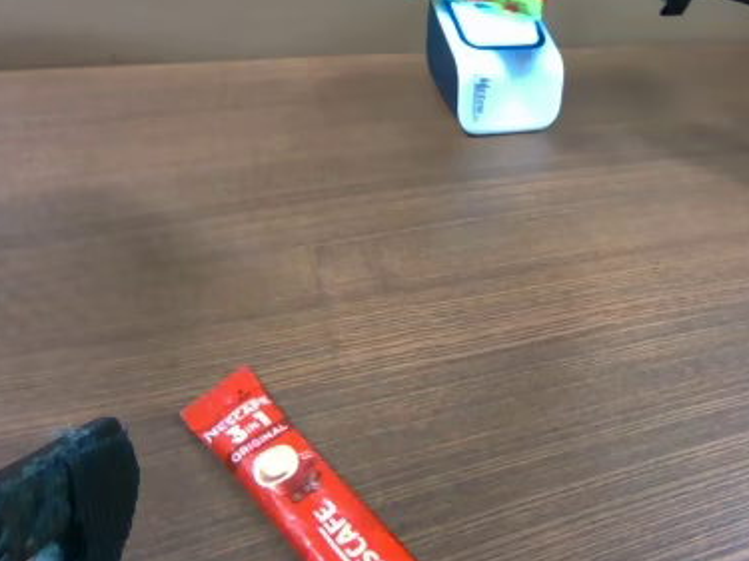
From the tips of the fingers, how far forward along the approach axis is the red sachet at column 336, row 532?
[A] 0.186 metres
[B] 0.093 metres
B

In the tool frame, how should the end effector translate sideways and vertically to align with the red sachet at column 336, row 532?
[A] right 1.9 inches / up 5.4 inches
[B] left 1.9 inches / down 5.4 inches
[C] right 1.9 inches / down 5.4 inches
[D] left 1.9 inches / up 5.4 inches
B

